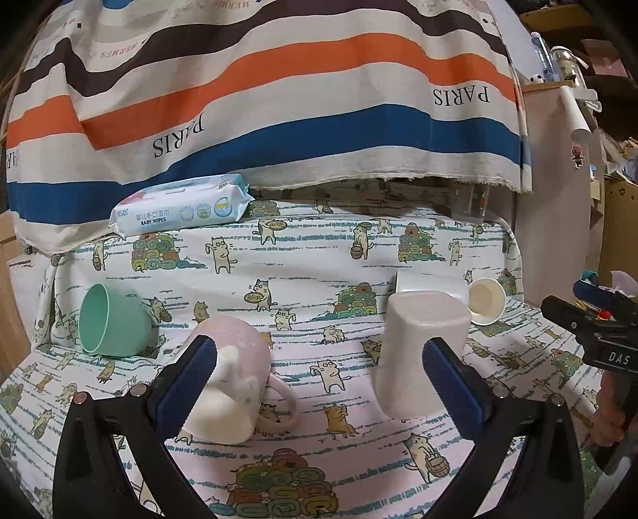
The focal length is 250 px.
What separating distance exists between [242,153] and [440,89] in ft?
1.277

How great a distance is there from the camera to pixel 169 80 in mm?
258

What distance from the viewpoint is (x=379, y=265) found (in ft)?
1.223

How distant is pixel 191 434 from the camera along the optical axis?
0.157m

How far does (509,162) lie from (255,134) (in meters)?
0.444

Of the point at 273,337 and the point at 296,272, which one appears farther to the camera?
the point at 296,272

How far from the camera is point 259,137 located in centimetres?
33.7

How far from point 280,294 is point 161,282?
175 mm

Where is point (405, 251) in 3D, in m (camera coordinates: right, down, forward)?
(0.142, -0.025, 0.376)

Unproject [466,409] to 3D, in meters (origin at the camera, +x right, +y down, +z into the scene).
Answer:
(0.050, 0.048, 0.061)

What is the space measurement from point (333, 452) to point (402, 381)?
8.2cm

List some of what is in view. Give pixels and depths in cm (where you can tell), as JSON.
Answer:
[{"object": "green cup", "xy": [111, 325], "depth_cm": 20.8}, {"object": "inverted beige cup", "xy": [418, 351]}, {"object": "pink mug", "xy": [235, 383], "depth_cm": 14.6}, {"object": "cat-print tablecloth", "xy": [311, 256], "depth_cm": 34.2}]

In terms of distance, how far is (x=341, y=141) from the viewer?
0.344 meters

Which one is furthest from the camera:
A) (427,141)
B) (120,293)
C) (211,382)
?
(427,141)

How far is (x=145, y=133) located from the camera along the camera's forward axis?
288 millimetres

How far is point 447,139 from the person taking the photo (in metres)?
0.366

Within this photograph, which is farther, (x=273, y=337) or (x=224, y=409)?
(x=273, y=337)

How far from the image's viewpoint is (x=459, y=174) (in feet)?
1.234
